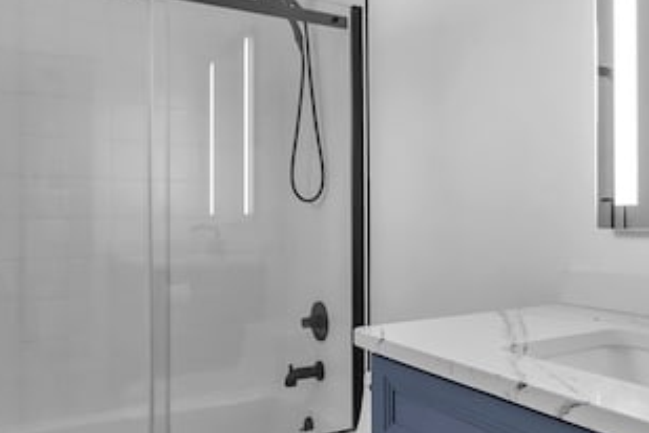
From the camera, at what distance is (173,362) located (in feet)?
7.78

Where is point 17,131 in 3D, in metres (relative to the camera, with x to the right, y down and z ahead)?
(-1.09, -0.30, 2.38)

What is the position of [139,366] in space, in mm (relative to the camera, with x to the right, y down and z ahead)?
(-696, 580, 2446)

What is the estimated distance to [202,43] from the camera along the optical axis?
2.43 metres

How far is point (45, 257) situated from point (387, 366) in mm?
1738

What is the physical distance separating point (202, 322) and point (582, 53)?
5.49 feet

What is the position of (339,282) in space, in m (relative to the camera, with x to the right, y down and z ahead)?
(0.07, 0.26, 2.39)

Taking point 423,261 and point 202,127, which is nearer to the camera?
point 423,261

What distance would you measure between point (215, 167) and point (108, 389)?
949 mm

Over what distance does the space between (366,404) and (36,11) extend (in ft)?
5.95

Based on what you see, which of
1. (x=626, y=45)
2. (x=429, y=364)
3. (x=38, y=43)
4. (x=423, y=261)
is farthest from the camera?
(x=38, y=43)

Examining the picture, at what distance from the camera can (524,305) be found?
5.25ft

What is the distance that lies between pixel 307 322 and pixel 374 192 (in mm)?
592

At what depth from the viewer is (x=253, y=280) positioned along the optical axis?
251 centimetres

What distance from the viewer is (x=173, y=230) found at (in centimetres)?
239

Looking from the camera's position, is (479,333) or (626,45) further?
(626,45)

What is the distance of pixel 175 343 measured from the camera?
2.39 meters

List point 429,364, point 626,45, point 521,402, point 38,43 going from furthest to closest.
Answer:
point 38,43, point 626,45, point 429,364, point 521,402

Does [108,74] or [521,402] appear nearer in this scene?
[521,402]

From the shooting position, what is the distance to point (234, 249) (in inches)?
97.5

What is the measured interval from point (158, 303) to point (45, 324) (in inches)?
17.0

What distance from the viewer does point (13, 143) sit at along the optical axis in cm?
237

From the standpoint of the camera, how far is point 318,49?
2.47m
